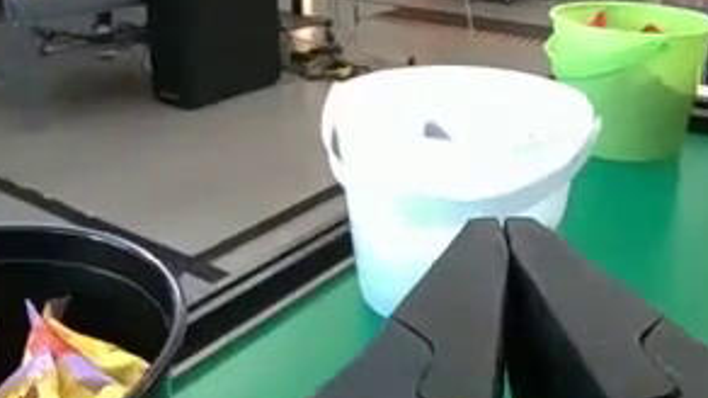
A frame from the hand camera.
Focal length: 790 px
depth order the surface at 595,202 vs the surface at 263,139 - farther = surface at 263,139
estimated depth of the surface at 294,360 (m) = 0.42
estimated depth of the surface at 280,112 (m) = 3.58
camera-to-surface at 294,81 distance (m) = 4.03
the surface at 13,163 distance to camera (m) = 3.09
